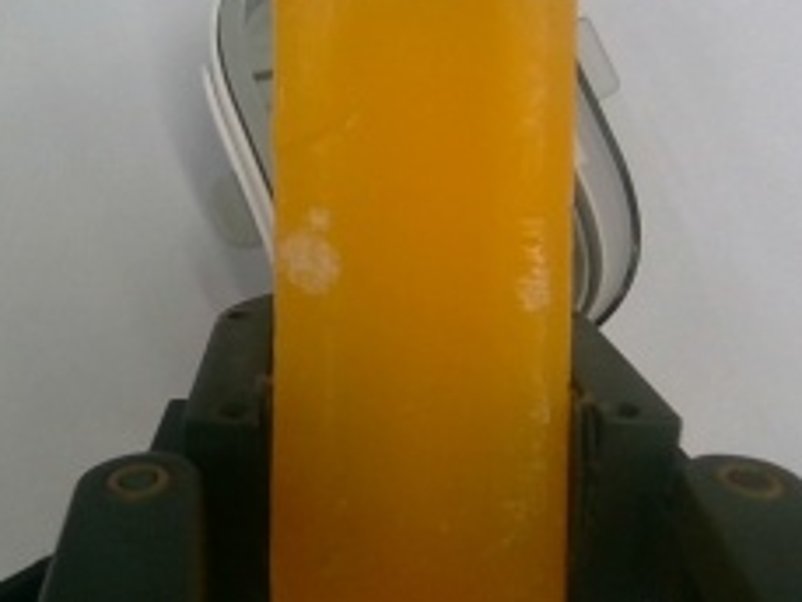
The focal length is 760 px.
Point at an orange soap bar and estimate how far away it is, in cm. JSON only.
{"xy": [422, 117], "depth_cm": 7.4}
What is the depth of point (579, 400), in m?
0.08
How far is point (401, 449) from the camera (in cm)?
7.5
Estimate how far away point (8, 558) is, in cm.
21.6
